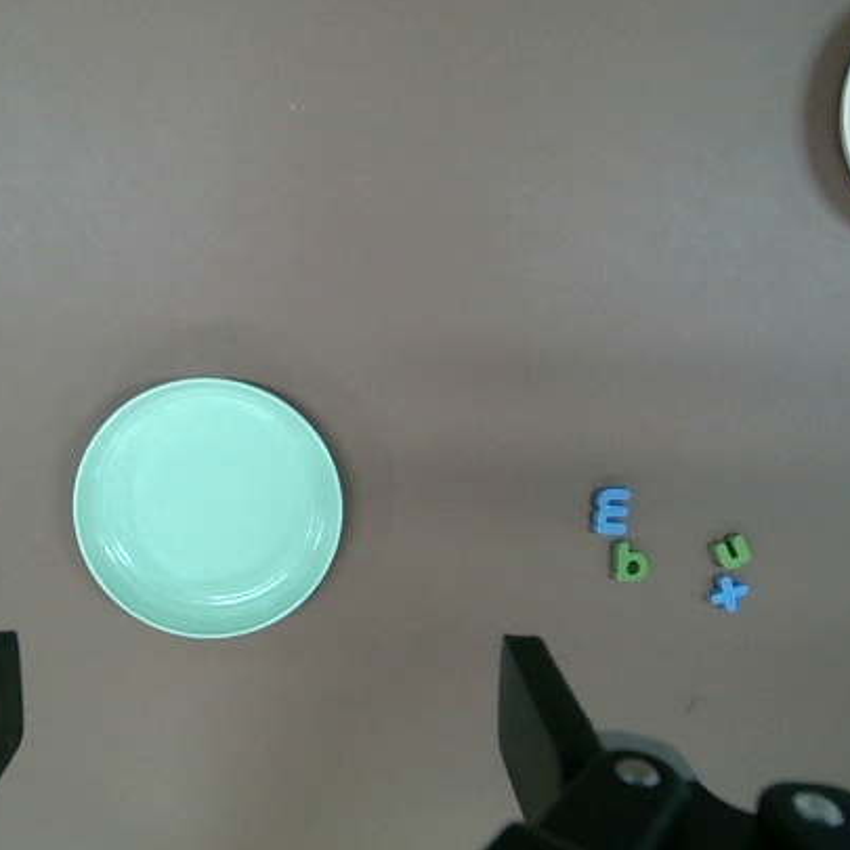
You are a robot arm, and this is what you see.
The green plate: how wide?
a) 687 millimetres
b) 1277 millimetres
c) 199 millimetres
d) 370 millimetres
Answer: c) 199 millimetres
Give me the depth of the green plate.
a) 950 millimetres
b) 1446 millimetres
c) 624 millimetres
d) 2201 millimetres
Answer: c) 624 millimetres
